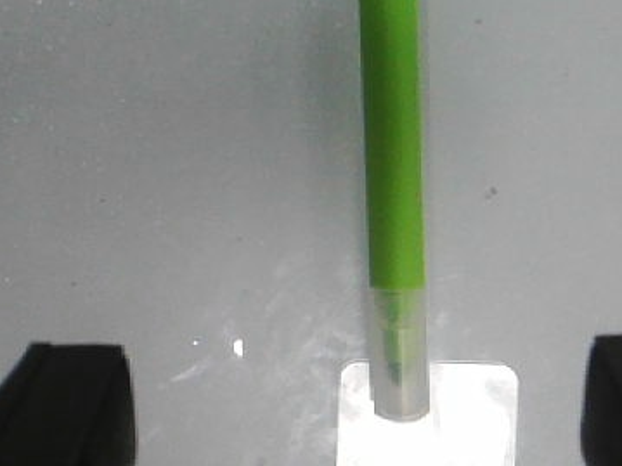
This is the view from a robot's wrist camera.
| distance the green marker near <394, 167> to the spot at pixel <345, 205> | 22 mm |
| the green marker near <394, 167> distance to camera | 222 mm |
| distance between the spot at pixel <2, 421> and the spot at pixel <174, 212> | 144 mm |
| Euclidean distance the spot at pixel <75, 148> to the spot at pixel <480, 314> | 121 mm |
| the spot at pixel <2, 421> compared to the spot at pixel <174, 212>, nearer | The spot at pixel <2, 421> |
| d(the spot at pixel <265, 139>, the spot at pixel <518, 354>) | 94 mm |
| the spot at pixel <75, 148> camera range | 232 mm |
